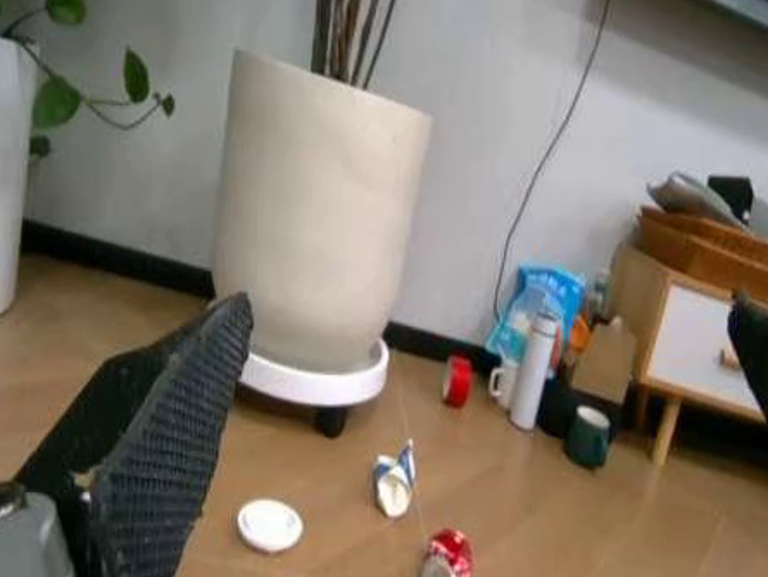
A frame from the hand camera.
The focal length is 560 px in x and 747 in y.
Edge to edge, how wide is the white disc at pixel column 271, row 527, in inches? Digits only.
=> 3.7
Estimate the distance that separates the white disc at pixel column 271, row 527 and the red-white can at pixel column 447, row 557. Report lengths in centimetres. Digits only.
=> 26.4
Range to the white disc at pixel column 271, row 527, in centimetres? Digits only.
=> 81.6
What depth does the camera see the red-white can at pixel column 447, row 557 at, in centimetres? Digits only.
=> 84.2
